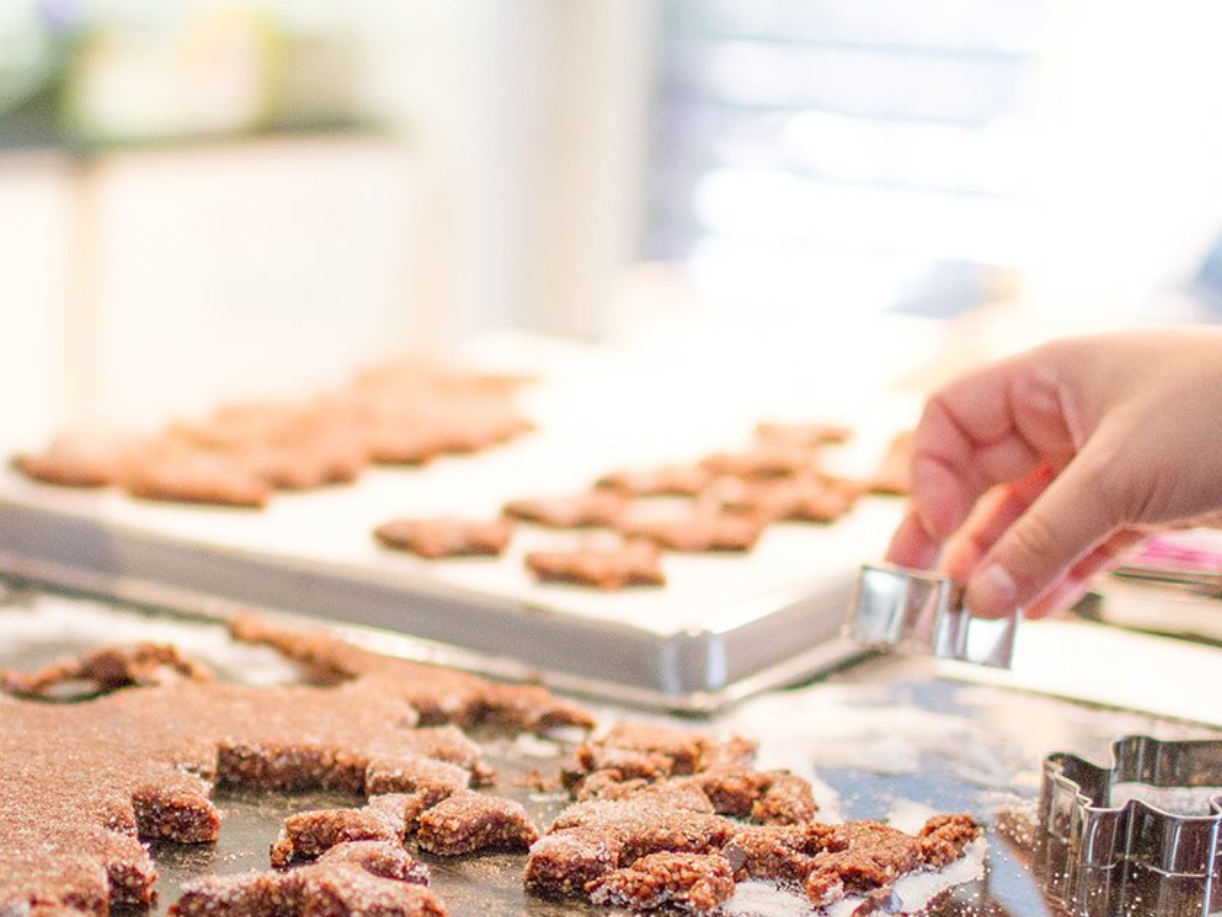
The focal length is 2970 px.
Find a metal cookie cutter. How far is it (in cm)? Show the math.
Location: (924, 617)
Opposite edges: (854, 596), (1014, 648)
Span in pixels = √((1014 - 854)² + (648 - 596)²) = 168 px
Real span ≈ 5.3 cm
Depth = focal length × real span / span in pixels = 2970 × 5.3 / 168 = 93.7 cm
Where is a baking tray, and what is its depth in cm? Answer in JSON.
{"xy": [472, 597], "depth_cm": 104.8}
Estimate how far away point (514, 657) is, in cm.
102.8
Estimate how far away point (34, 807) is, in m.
0.831
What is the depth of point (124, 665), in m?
0.975
